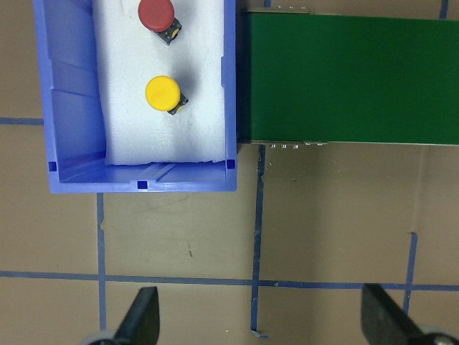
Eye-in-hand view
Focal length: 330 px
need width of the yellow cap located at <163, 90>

3.8 centimeters.

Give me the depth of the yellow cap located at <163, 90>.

36.8 centimeters.

